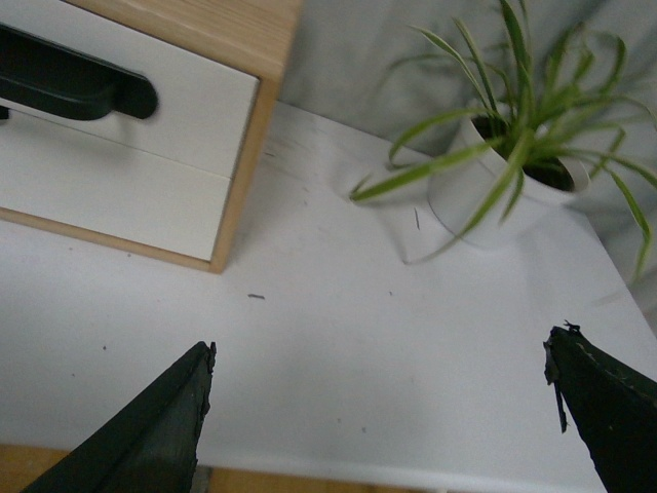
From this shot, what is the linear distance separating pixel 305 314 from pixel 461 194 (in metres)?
0.271

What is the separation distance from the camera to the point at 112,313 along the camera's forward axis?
1.048ft

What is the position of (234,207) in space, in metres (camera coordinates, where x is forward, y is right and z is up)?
(0.311, -0.072, 0.033)

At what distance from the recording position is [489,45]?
521 mm

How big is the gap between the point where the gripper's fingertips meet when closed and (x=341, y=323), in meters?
0.303

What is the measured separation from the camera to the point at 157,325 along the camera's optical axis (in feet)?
1.075

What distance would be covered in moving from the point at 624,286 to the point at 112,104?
0.750m

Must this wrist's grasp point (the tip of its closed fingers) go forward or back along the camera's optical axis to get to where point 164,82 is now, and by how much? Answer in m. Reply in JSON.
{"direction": "forward", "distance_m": 0.136}

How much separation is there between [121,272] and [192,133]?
0.153 meters

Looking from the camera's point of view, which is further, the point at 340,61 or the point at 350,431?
the point at 340,61

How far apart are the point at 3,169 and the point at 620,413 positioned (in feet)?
1.215

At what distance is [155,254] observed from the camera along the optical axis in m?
0.358

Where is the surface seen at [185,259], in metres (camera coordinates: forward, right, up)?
(0.362, -0.128, -0.007)

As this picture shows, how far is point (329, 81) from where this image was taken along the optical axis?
58.0cm

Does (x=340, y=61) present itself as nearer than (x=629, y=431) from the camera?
No

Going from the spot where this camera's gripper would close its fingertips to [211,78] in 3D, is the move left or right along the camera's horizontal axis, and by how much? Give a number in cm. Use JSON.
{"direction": "left", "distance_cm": 7.5}

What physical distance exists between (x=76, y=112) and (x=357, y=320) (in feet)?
0.955

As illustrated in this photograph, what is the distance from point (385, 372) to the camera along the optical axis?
0.383 meters

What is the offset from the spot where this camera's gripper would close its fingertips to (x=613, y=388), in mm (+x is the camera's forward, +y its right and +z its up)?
(-22, 47, -4)

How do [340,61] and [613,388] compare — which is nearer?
[613,388]

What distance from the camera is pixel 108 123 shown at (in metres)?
0.258

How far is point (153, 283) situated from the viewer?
1.143 ft

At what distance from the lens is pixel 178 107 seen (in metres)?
0.248

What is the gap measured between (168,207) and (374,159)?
0.364 meters

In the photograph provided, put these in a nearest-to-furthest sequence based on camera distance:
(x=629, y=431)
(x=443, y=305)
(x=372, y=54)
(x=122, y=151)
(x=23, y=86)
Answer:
1. (x=629, y=431)
2. (x=23, y=86)
3. (x=122, y=151)
4. (x=443, y=305)
5. (x=372, y=54)

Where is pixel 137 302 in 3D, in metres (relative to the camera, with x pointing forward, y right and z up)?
(0.333, -0.157, -0.042)

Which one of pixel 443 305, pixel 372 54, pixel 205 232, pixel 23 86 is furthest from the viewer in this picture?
pixel 372 54
